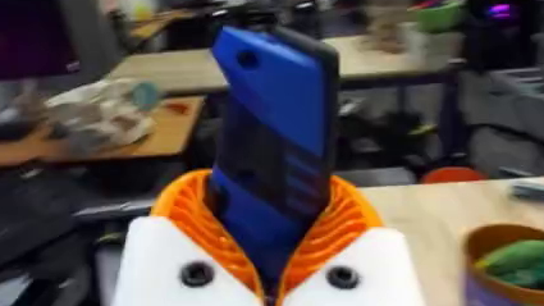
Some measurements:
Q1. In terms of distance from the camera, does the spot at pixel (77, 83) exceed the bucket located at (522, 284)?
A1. Yes.

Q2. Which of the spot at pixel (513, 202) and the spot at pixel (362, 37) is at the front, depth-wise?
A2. The spot at pixel (513, 202) is closest.

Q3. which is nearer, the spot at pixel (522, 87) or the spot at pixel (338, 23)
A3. I'd say the spot at pixel (522, 87).

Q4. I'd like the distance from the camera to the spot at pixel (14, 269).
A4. The camera is 0.75 metres from the spot at pixel (14, 269).

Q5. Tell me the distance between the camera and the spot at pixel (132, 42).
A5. Maybe 2.84 metres.

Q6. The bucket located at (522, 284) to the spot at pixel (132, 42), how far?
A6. 2.69 metres

